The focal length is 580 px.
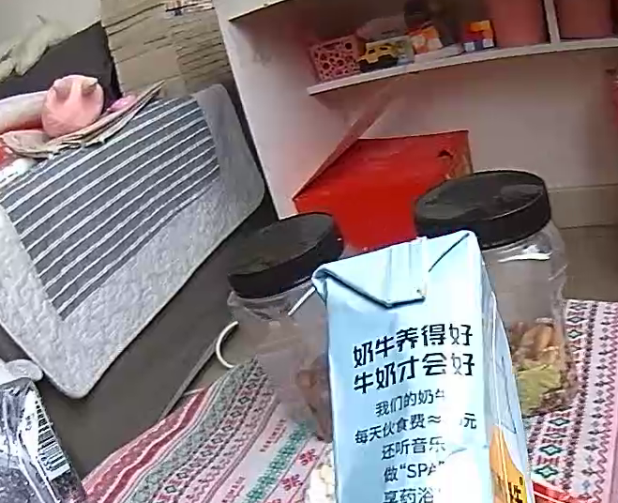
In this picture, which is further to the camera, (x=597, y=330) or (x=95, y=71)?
(x=95, y=71)

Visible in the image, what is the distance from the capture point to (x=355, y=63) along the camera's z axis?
1.136m

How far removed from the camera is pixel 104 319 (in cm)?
91.1

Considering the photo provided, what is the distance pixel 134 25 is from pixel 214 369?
73.8 cm

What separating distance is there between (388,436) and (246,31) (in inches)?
38.43

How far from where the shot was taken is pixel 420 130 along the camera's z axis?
126.8 centimetres

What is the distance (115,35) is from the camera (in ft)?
3.775

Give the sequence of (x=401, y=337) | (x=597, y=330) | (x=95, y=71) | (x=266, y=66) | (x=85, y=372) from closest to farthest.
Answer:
(x=401, y=337) → (x=597, y=330) → (x=85, y=372) → (x=266, y=66) → (x=95, y=71)

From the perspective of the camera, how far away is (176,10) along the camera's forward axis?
1126mm

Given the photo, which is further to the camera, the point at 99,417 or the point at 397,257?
the point at 99,417

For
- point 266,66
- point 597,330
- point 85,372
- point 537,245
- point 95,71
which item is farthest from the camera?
point 95,71

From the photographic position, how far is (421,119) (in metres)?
1.259

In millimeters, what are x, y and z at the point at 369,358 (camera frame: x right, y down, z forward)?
(10, 18, 95)

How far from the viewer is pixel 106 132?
955 mm

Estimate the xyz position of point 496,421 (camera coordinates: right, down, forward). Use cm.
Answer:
(3.1, 2.8, 9.0)

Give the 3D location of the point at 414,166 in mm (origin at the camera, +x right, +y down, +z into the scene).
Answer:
(183, -155, 1030)

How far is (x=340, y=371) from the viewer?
0.097m

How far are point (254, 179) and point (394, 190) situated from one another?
1.402ft

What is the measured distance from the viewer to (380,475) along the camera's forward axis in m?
0.083

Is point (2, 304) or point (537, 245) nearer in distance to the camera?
point (537, 245)

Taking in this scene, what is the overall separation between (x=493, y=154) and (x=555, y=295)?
37.19 inches

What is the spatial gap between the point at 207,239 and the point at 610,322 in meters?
0.850

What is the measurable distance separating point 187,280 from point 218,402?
1.736ft
